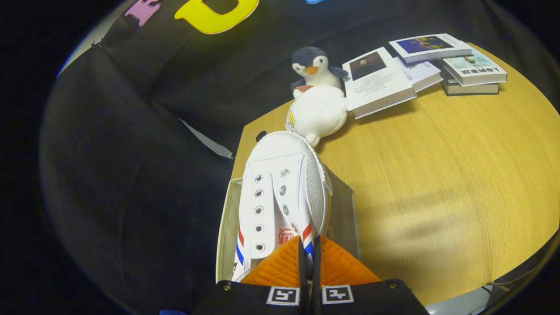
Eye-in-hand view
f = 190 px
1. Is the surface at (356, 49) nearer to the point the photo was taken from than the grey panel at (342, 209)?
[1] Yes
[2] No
[2] No
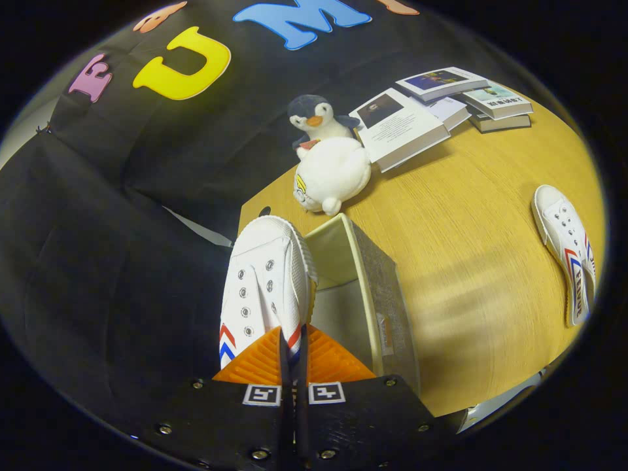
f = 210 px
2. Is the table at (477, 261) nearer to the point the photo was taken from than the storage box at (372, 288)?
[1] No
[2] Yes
[1] No
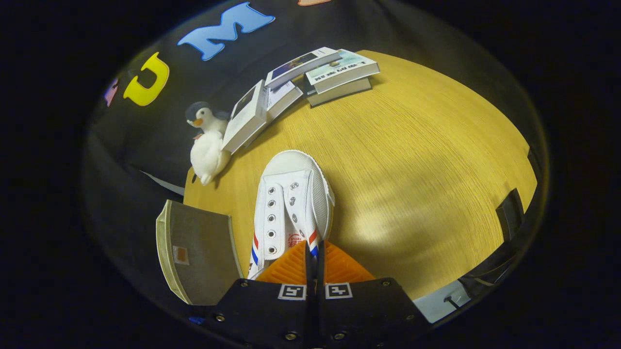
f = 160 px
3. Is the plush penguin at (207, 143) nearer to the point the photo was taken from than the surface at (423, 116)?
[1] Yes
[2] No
[2] No
